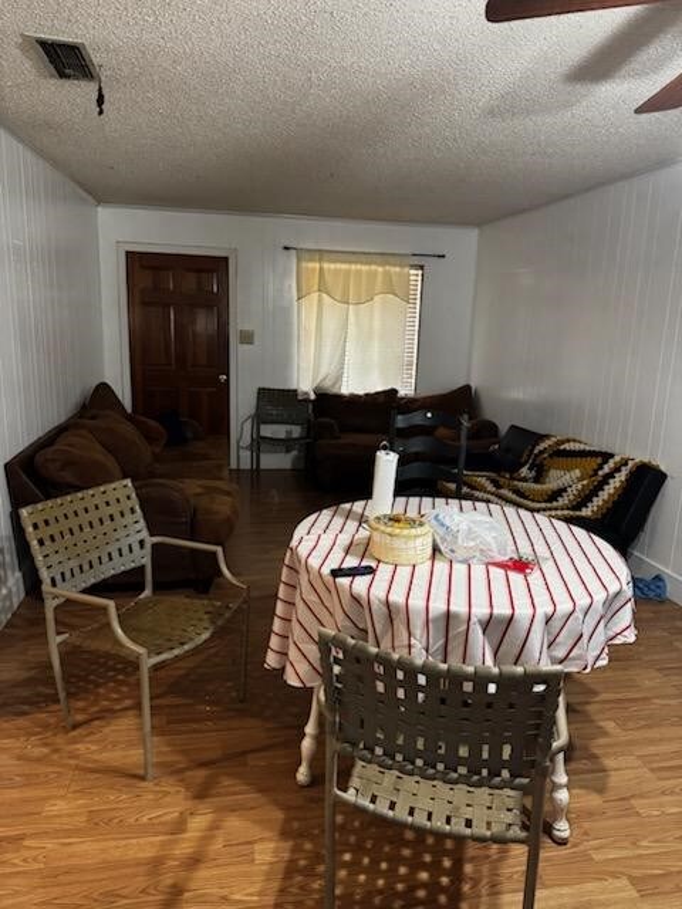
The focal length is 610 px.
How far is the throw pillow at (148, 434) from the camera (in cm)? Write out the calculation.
Opposite edges: (130, 413), (159, 453)
Real size ≈ 36.7 cm
Size in the image = √((159 - 130)² + (453 - 413)²) = 49 px
Distance from the camera = focal length · real size / size in the image = 610 · 36.7 / 49 = 456.9 cm
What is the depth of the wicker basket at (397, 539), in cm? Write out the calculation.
Opposite edges: (369, 540), (433, 539)
Real size ≈ 18.5 cm
Size in the image = √((433 - 369)² + (540 - 539)²) = 64 px
Distance from the camera = focal length · real size / size in the image = 610 · 18.5 / 64 = 176.3 cm
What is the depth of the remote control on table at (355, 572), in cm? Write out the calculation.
Opposite edges: (330, 575), (375, 569)
Real size ≈ 12.4 cm
Size in the image = √((375 - 330)² + (575 - 569)²) = 45 px
Distance from the camera = focal length · real size / size in the image = 610 · 12.4 / 45 = 168.1 cm
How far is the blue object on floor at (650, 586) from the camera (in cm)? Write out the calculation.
Opposite edges: (633, 587), (667, 587)
Real size ≈ 18.8 cm
Size in the image = 667 - 633 = 34 px
Distance from the camera = focal length · real size / size in the image = 610 · 18.8 / 34 = 337.3 cm
